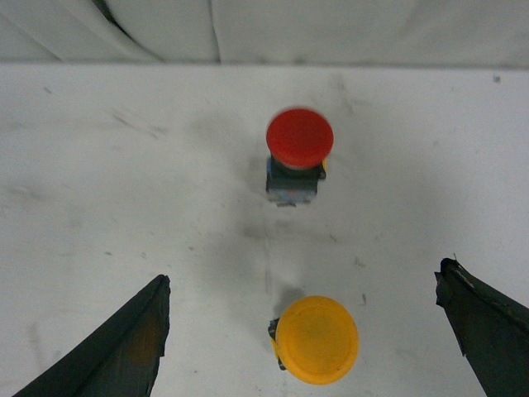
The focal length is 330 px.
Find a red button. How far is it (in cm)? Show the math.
Pixel: (300, 138)
Endpoints: (277, 115), (322, 160)
Apparent span = √((322 − 277)² + (160 − 115)²) = 64 px
Physical span ≈ 3.7 cm
Depth = focal length × physical span ÷ apparent span = 330 × 3.7 ÷ 64 = 19.1 cm
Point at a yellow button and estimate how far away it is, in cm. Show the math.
Pixel: (316, 334)
Endpoints: (276, 340), (358, 340)
Apparent span = 358 − 276 = 82 px
Physical span ≈ 3.7 cm
Depth = focal length × physical span ÷ apparent span = 330 × 3.7 ÷ 82 = 14.9 cm
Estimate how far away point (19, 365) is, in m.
0.212
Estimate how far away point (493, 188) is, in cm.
25.7
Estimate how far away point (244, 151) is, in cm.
26.5
